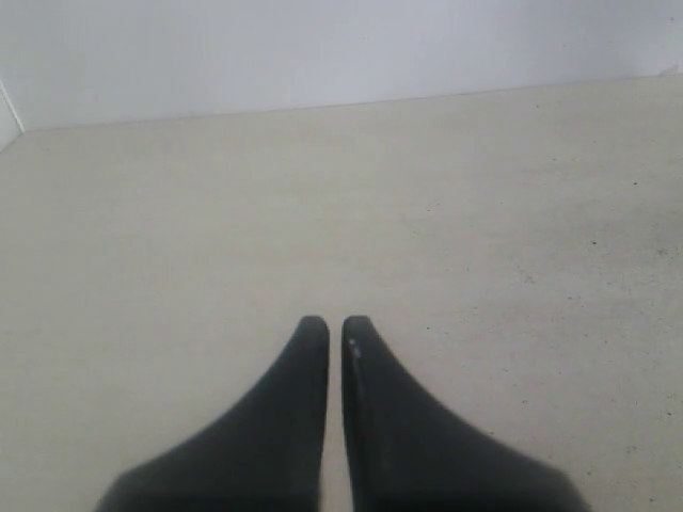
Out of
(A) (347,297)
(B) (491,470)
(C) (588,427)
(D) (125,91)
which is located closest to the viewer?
(B) (491,470)

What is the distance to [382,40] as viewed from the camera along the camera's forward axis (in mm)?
629

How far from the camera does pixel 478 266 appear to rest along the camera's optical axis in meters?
0.40

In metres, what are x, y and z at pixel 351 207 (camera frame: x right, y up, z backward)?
(0.011, 0.023, -0.479)

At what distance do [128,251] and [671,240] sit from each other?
0.44 meters

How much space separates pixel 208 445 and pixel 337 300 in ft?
1.02

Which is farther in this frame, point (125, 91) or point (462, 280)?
point (125, 91)

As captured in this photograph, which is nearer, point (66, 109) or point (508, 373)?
point (508, 373)

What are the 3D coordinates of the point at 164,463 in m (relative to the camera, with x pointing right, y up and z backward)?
(-0.021, -0.028, -0.064)

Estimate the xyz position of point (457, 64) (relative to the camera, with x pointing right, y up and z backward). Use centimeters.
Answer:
(14.4, 20.5, -64.5)

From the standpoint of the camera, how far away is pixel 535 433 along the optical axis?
28.2 centimetres

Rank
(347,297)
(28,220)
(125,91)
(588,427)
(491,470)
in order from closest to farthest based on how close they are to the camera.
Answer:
(491,470), (588,427), (347,297), (28,220), (125,91)

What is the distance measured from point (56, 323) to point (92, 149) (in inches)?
12.12

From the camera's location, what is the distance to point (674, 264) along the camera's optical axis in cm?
37.8

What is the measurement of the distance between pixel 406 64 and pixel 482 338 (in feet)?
1.35

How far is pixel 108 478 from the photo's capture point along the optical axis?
0.29 metres

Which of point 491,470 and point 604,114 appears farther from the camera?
point 604,114

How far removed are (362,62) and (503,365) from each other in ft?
1.45

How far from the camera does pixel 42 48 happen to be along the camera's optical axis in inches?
25.07

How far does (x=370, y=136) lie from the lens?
0.59 m

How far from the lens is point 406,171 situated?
52.2 cm

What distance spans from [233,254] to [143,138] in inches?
11.52

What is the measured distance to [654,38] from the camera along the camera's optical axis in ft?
2.03
